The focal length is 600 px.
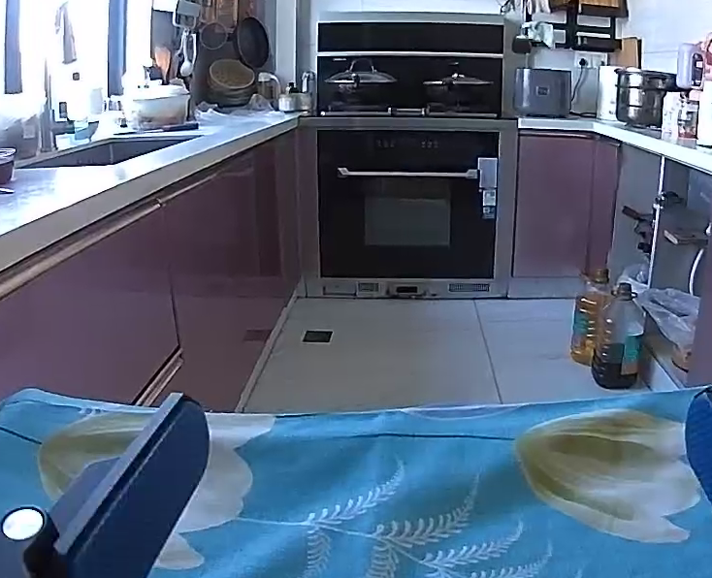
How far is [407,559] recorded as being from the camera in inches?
11.63

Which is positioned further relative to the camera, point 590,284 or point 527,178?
point 527,178

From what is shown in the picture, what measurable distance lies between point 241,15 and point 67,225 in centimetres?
226.8

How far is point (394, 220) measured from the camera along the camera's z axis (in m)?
2.51

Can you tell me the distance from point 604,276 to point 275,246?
1.21 m

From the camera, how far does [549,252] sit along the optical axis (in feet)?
8.19

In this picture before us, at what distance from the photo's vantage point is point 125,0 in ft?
6.82

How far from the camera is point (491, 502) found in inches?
13.10

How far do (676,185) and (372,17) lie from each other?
1672mm

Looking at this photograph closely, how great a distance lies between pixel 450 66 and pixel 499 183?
61.0 centimetres

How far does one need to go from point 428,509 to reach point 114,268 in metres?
0.76

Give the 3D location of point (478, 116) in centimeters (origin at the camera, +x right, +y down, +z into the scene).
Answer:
(49.8, -70.7, 234.9)

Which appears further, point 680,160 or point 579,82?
point 579,82

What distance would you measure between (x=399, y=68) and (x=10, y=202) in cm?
207.7

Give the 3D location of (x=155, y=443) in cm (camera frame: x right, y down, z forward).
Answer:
(-3.5, 2.7, 9.7)

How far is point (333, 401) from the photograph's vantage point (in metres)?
1.85

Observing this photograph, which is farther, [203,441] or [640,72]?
[640,72]

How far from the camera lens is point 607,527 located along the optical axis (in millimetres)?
305

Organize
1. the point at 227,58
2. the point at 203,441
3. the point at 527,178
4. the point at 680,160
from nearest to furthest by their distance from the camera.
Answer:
1. the point at 203,441
2. the point at 680,160
3. the point at 527,178
4. the point at 227,58

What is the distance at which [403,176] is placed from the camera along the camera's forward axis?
2.43 m

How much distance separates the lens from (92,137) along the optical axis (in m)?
1.62

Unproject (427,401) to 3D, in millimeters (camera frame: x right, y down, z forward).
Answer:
(216, 351, 1834)

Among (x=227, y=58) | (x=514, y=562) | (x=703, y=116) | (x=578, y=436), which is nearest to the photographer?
(x=514, y=562)
